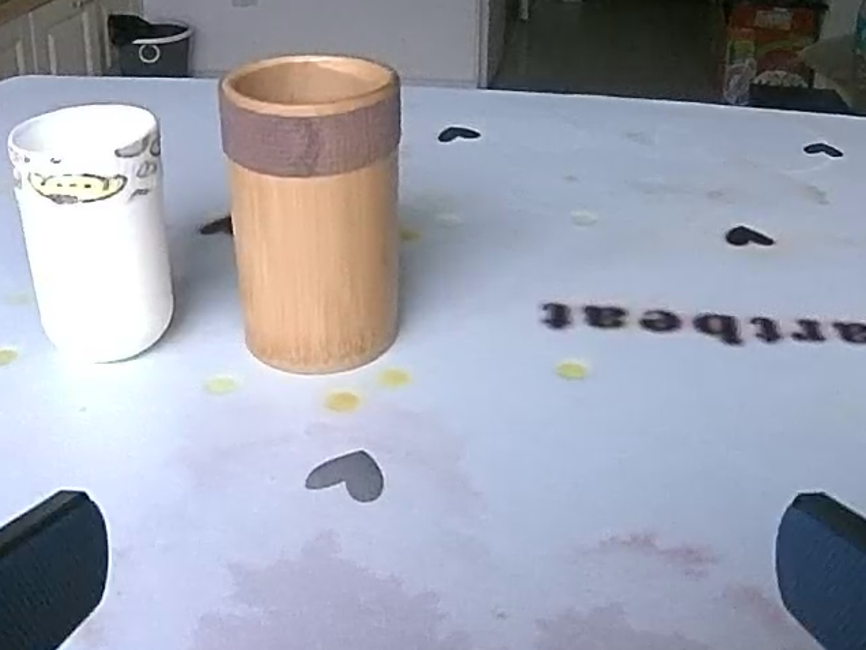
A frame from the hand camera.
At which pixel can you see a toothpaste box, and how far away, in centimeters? toothpaste box not found
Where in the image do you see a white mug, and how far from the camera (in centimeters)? column 94, row 232, 39.3 centimeters
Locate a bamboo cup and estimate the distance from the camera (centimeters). column 312, row 211, 39.1 centimeters
